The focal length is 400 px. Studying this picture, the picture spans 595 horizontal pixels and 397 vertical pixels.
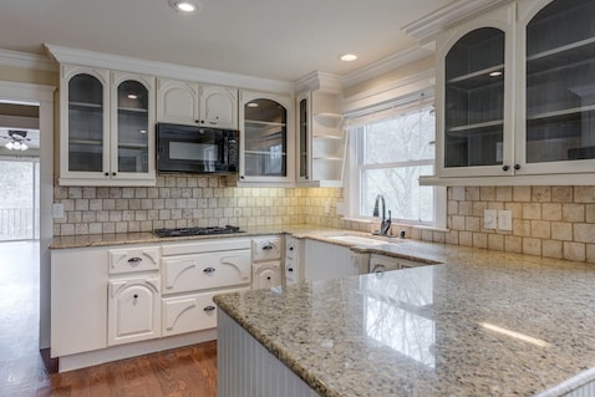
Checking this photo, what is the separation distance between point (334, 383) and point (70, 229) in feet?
9.84

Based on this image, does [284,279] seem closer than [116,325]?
No

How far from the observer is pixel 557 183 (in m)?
1.74

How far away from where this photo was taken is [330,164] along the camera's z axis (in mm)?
3697

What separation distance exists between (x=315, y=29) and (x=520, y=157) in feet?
4.65

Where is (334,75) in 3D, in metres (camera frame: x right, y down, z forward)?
(0.32, -1.08, 3.46)

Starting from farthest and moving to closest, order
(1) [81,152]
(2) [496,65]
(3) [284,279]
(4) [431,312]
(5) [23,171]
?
(5) [23,171] → (3) [284,279] → (1) [81,152] → (2) [496,65] → (4) [431,312]

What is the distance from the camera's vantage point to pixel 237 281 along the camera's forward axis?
10.6 feet

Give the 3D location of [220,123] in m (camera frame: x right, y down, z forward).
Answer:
(-0.67, -0.65, 3.43)

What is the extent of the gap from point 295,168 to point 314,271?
109 centimetres

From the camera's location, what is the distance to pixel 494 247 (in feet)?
7.75

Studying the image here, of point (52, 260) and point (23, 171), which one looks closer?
point (52, 260)

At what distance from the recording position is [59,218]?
303 cm

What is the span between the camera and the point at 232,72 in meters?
3.39

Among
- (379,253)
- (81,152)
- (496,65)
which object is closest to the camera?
(496,65)

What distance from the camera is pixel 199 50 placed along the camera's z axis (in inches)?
112

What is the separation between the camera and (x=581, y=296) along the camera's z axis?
132cm

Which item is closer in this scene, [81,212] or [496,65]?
[496,65]

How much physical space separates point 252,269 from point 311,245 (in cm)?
57

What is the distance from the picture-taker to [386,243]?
2.78 meters

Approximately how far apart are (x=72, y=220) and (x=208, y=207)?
3.66 feet

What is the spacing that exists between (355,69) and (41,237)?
2.80 metres

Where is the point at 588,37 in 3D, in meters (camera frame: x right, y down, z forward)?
(1.20, -0.66, 1.66)
